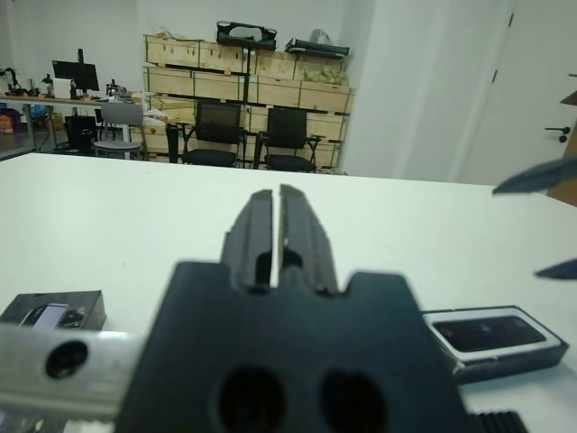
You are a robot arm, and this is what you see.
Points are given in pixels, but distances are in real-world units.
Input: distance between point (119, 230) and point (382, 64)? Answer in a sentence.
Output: It comes to 2.4m.
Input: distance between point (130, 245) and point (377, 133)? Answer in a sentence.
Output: It comes to 2.4m.
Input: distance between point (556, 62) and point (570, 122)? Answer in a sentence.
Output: It comes to 0.4m.
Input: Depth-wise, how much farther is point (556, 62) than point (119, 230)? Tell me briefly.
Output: Looks like 1.2m.
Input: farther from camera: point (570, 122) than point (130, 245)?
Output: Yes
